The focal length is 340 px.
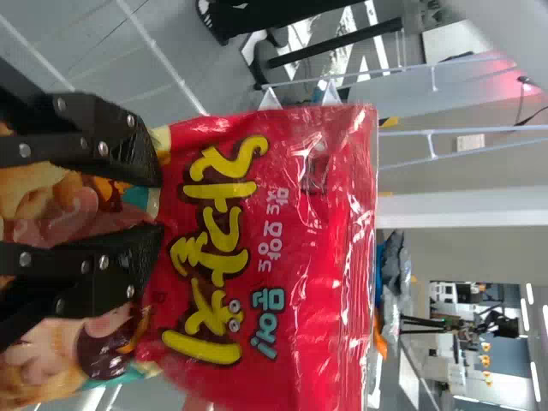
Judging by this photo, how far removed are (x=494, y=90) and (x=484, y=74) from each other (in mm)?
119

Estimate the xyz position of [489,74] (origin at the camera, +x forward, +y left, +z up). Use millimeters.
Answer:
(1709, -1082, 665)

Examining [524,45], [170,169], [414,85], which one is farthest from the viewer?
[414,85]

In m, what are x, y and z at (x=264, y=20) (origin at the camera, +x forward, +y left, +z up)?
(1.708, 0.070, 0.933)

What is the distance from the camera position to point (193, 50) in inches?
69.20

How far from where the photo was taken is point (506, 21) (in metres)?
0.11

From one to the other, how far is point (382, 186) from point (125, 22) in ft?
4.76

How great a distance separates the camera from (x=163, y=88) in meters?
1.60

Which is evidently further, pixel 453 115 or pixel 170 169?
pixel 453 115

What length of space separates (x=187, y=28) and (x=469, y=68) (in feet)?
4.93

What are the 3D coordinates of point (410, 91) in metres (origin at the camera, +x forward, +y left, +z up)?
(2.025, -0.800, 0.680)

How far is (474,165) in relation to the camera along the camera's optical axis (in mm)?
1556

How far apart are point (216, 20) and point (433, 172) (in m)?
1.40

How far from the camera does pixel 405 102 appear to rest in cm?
202.9

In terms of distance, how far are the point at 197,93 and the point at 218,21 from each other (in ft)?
1.37

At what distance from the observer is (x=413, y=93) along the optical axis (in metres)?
2.01

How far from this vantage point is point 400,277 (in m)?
1.40

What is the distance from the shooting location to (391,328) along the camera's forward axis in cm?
138.1

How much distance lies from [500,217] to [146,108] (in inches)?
62.62

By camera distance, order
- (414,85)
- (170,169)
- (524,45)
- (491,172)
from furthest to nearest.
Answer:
(414,85) > (491,172) > (170,169) > (524,45)

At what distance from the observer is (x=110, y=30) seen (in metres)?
1.38

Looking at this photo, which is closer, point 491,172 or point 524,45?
point 524,45
